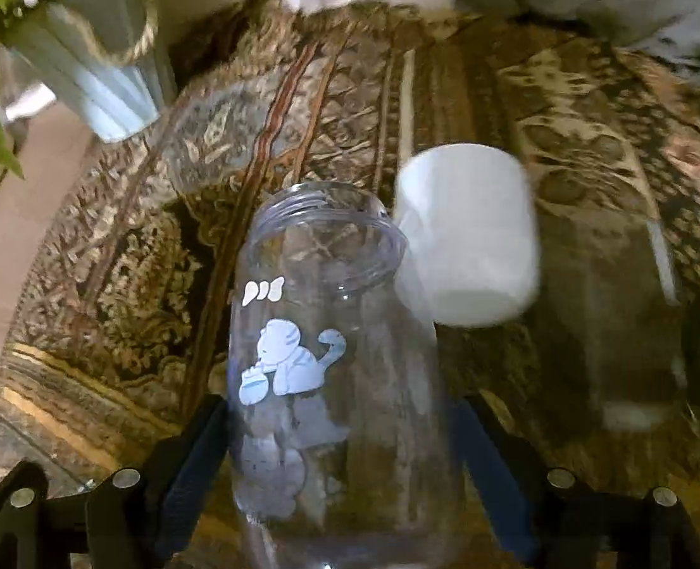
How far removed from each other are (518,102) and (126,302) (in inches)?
12.80

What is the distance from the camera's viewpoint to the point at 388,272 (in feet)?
0.36

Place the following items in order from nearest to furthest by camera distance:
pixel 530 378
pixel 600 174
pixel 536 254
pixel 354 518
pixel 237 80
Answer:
pixel 354 518 < pixel 536 254 < pixel 530 378 < pixel 600 174 < pixel 237 80

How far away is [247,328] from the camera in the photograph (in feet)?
0.35

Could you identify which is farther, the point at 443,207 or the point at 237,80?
the point at 237,80

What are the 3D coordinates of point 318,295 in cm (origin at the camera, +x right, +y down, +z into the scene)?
(-0.8, 0.3, 10.1)

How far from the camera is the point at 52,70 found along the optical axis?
8.35 inches

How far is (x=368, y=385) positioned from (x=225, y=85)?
337 mm

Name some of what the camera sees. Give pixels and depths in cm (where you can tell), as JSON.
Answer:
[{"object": "clear plastic cup", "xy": [337, 389]}, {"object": "white cup", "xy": [467, 237], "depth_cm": 15.0}, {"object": "dark clear glass", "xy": [622, 319]}]

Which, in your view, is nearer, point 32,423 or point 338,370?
point 338,370

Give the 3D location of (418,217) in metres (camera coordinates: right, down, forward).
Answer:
(0.029, -0.028, 0.162)

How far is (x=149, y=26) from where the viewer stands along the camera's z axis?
23.1 centimetres

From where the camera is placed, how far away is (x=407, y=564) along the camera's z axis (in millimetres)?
78

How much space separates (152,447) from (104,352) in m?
0.07

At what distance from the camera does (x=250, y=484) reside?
0.09 metres

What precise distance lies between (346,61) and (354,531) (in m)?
0.35

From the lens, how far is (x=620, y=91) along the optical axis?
10.77 inches

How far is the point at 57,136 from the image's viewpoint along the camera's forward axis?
1.145ft
